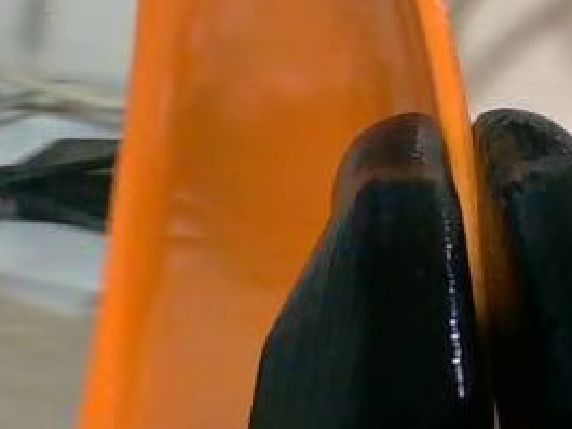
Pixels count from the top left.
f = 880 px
How much is the distance from point (42, 119) to point (55, 74)? Report lengths in centimetres. Answer in JSON. Answer: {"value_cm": 3.3}
How much is the distance from point (186, 236) to point (359, 210)? Report lengths in centimetres. Answer in JSON. Answer: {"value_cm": 16.5}
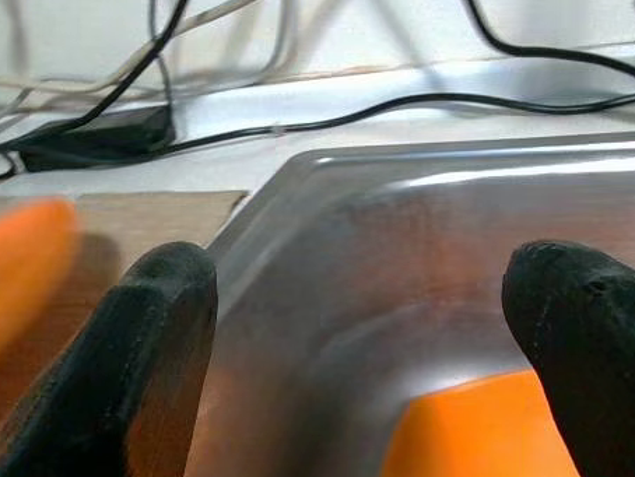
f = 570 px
How much is the distance from point (332, 83) to point (179, 360)? Report lengths in centimetres. Answer in JSON. Answer: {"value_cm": 40.8}
How much is the distance from point (332, 304) to point (617, 42)? Report lengths in centimetres. Answer in JSON. Answer: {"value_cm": 26.9}
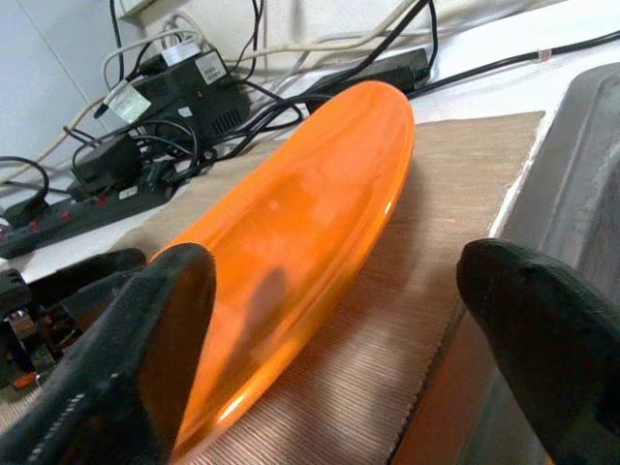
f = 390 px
How much is the distance from point (227, 102) to point (355, 110)? Report lengths in centimetres. Answer in JSON. Answer: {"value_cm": 39.0}
How much is the distance from point (373, 304) to point (412, 294)? Report lengths in centimetres. Answer in JSON. Answer: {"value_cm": 1.8}
